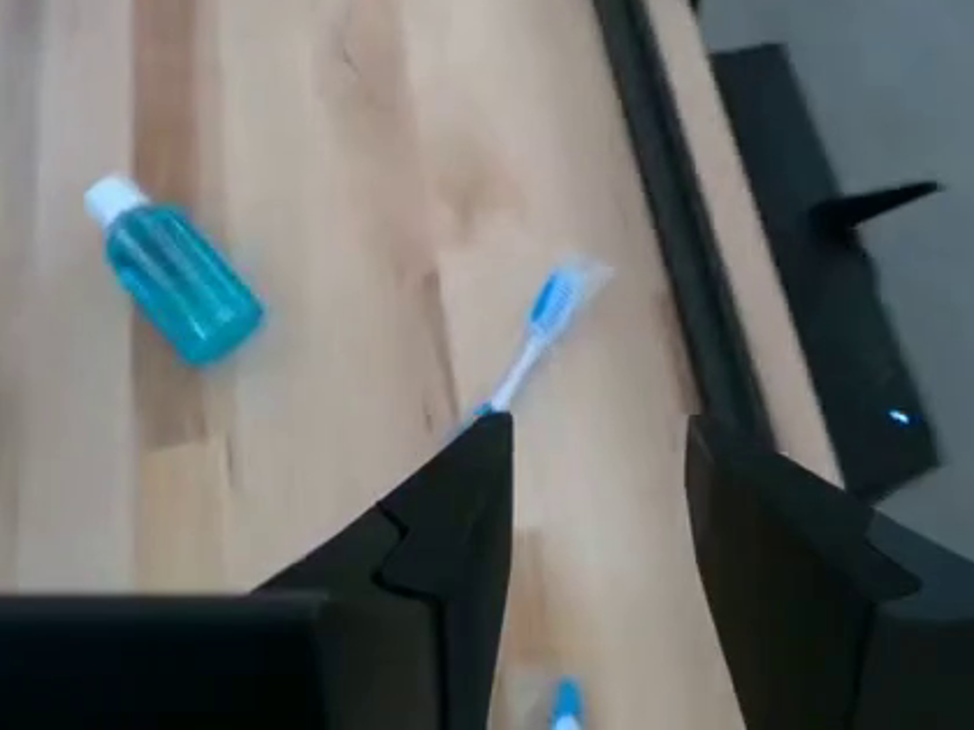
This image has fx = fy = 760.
Would the small bottle at 195,300 appear on the left or right if this photo were shown mirrored?
Answer:
right
Suppose the small bottle at 195,300 gets flicked horizontally so it leaves the picture as soon as possible. Does it go right or left?
Answer:
left
